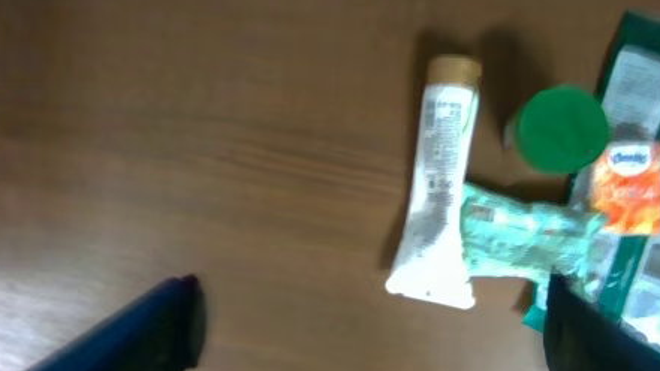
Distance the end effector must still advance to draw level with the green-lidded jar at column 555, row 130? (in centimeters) Roughly 26.1 centimeters ahead of the tips.
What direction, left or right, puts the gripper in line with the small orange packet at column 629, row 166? right
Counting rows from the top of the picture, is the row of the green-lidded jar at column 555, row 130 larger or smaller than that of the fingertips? The row number is smaller for the green-lidded jar at column 555, row 130.
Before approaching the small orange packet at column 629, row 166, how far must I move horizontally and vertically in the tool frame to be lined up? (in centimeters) Move 22.3 centimeters right and 12.5 centimeters down.
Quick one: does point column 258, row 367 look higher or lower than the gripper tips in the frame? In the frame, point column 258, row 367 appears lower than the gripper tips.
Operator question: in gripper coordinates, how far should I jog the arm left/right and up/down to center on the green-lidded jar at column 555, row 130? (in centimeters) Move the gripper 14.5 centimeters right and 8.1 centimeters down.
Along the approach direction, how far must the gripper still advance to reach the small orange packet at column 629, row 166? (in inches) Something like 11.2 inches.
